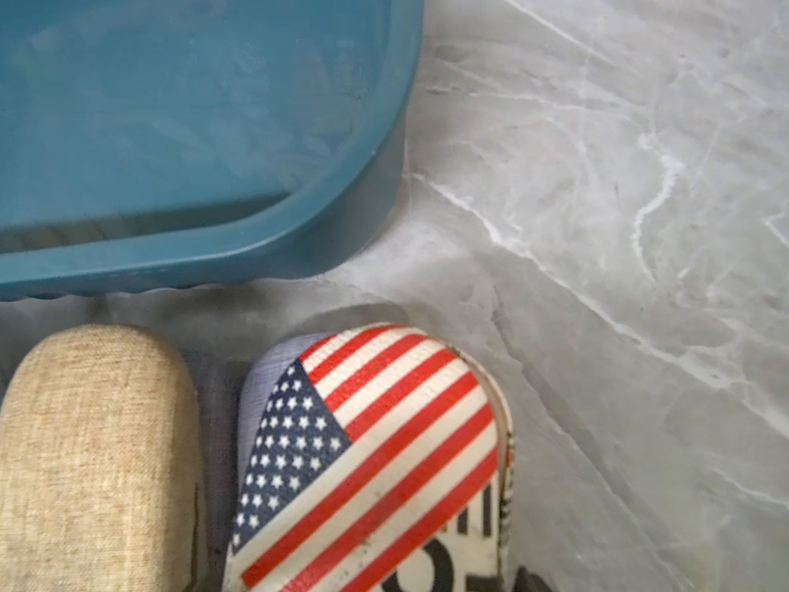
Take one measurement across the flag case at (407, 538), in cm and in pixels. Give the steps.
True size ≈ 5.5 cm
Opposite edges: (232, 532), (509, 543)
Size in pixels = sqrt((509 - 232)^2 + (543 - 532)^2) = 277 px
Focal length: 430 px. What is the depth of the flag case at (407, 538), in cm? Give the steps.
Distance = focal length * true size / size in pixels = 430 * 5.5 / 277 = 8.5 cm
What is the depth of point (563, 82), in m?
0.162
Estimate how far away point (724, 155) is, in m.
0.147
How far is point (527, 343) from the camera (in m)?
0.155
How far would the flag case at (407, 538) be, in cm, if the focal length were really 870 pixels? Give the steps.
Distance = focal length * true size / size in pixels = 870 * 5.5 / 277 = 17.3 cm
